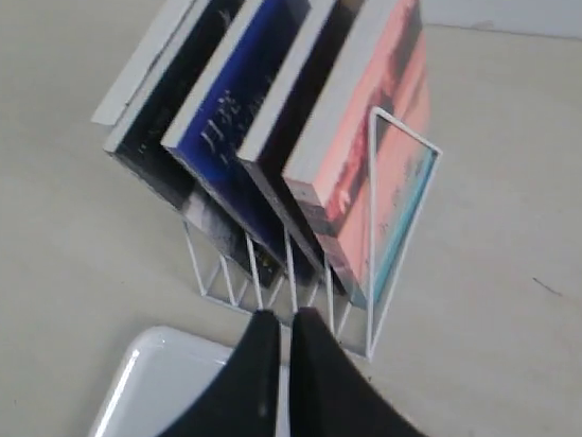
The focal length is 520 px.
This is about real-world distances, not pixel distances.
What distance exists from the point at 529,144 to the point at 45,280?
483mm

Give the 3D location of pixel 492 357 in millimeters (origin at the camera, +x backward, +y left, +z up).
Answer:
(-381, -145, -100)

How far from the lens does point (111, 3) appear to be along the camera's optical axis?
73.7cm

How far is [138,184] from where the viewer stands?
565 millimetres

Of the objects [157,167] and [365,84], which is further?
[157,167]

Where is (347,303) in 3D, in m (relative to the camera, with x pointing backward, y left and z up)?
(-0.428, -0.046, -0.070)

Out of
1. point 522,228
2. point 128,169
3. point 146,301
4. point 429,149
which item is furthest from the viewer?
point 146,301

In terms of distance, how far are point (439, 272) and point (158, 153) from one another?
9.47 inches

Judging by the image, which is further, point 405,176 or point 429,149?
point 429,149

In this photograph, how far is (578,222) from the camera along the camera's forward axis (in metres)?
0.405

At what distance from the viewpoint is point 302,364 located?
0.313 feet

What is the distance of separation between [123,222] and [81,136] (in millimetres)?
152

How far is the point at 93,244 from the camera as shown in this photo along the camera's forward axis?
54.5 centimetres

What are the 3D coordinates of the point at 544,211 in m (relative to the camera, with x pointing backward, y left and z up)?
(-0.417, -0.200, 0.006)

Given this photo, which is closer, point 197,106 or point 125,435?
point 197,106

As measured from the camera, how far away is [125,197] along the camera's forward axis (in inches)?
22.10

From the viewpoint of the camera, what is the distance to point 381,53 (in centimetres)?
27.2

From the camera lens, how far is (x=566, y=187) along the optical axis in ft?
1.379

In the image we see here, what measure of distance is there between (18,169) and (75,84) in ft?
0.433

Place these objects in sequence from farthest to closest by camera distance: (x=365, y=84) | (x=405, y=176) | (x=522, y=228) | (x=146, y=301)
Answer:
(x=146, y=301), (x=522, y=228), (x=405, y=176), (x=365, y=84)

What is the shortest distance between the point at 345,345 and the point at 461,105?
24.5cm

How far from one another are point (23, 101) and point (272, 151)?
22.31 inches

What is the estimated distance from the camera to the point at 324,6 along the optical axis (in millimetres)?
283
